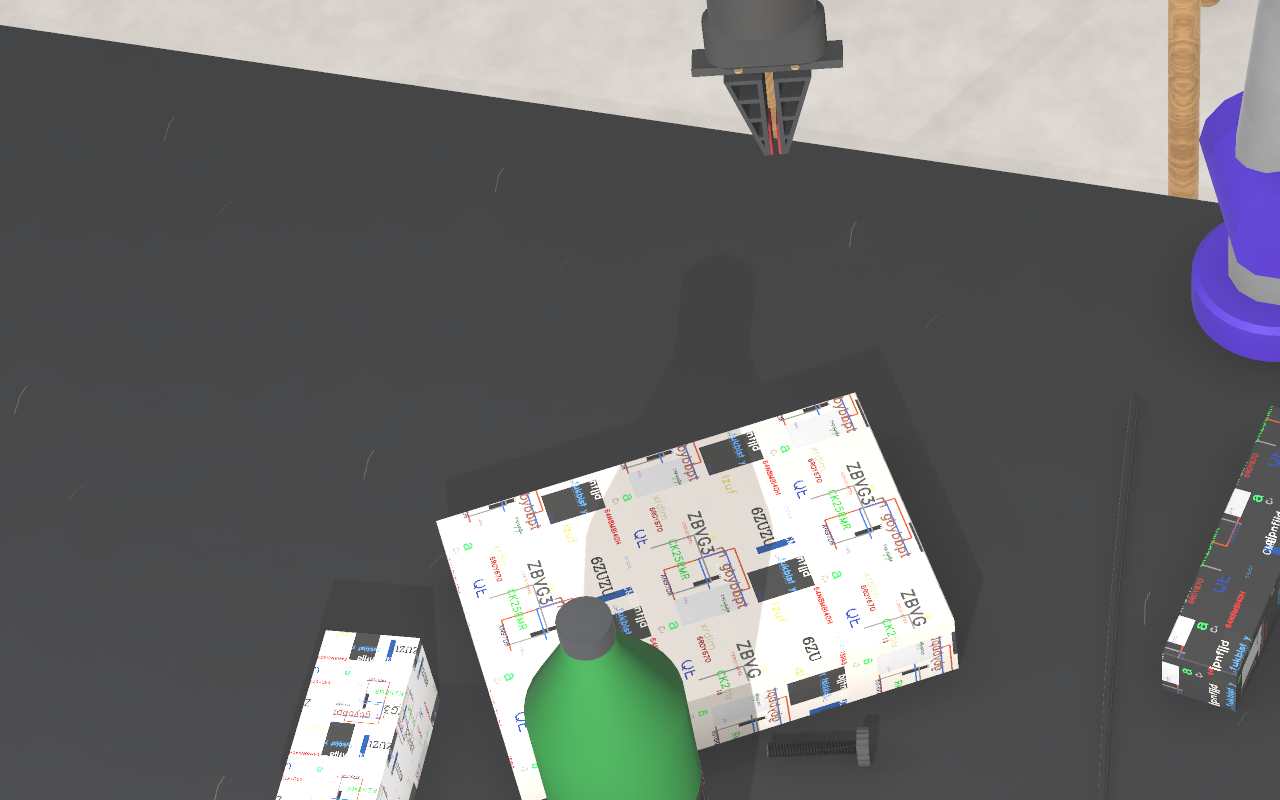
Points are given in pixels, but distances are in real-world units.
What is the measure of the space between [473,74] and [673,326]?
1.176m

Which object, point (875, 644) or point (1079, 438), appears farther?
point (1079, 438)

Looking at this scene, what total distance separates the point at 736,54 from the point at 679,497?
11.78 inches

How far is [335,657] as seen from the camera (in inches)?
76.57

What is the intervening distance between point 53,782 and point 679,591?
16.41 inches

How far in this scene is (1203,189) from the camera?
3.065m

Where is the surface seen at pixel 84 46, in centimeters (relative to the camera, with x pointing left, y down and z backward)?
(42.7, -27.2, -242.7)

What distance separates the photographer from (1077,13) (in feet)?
10.620

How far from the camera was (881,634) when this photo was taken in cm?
192.3

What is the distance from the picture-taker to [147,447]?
7.104ft

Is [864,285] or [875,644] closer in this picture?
[875,644]

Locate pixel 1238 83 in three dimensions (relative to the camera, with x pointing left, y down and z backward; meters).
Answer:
(-0.597, -0.316, -3.147)

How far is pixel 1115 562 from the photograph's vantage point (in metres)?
1.996

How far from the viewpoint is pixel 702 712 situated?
6.310 feet

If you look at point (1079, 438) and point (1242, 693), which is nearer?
point (1242, 693)

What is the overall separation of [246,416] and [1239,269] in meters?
0.678

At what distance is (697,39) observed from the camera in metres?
3.285

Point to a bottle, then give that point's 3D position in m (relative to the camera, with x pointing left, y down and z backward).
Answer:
(610,715), at (0.016, 0.166, -1.664)
